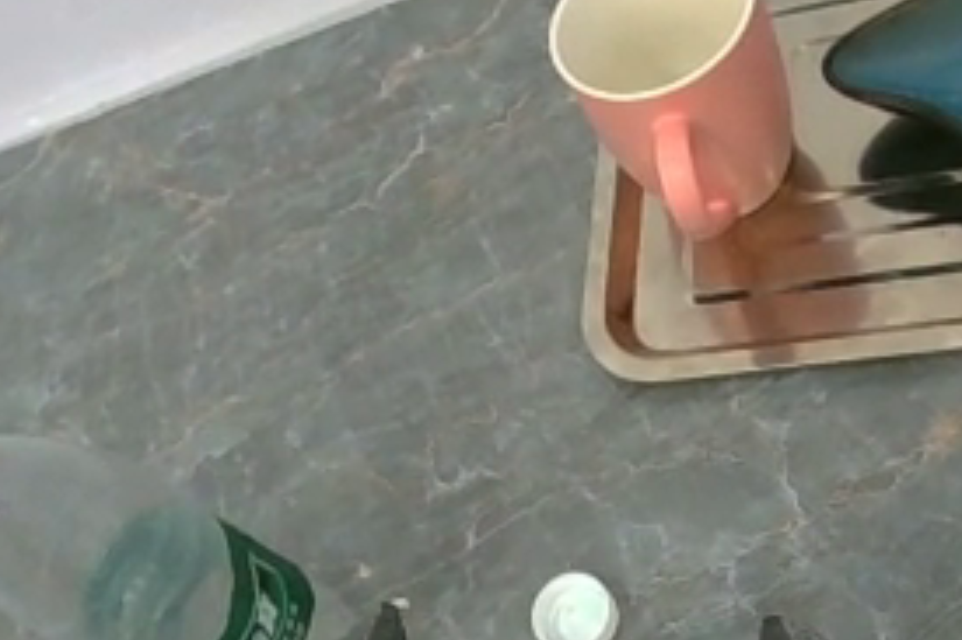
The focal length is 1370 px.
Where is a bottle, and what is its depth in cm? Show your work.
Position in the image: (82, 540)
Edge pixels: (40, 630), (146, 470)
Span in the image = sqrt((146 - 40)^2 + (630 - 470)^2) = 192 px
Real span ≈ 6.0 cm
Depth = focal length * real span / span in the image = 1370 * 6.0 / 192 = 42.8 cm
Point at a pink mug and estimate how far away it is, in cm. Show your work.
Position in the image: (662, 33)
Edge pixels: (599, 131), (772, 25)
Span in the image = sqrt((772 - 599)^2 + (131 - 25)^2) = 203 px
Real span ≈ 7.5 cm
Depth = focal length * real span / span in the image = 1370 * 7.5 / 203 = 50.6 cm
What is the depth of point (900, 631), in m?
0.49
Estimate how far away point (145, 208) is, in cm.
74.1
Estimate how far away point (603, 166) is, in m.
0.62
